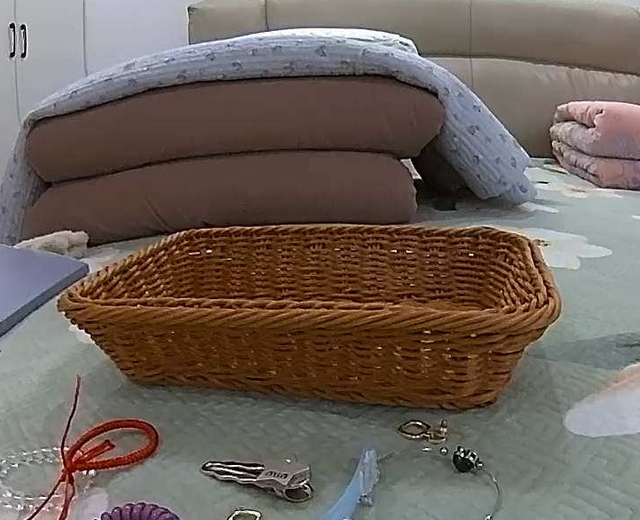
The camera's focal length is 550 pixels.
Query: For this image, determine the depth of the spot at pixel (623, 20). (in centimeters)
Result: About 159.4 centimeters.
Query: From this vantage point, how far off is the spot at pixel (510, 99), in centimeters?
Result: About 169.4 centimeters.
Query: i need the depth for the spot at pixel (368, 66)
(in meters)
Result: About 0.751 meters.
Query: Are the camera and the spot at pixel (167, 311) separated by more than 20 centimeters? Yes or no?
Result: Yes.
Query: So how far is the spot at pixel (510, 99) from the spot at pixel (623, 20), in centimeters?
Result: About 54.4 centimeters.
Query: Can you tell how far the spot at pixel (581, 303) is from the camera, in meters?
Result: About 0.416 meters.
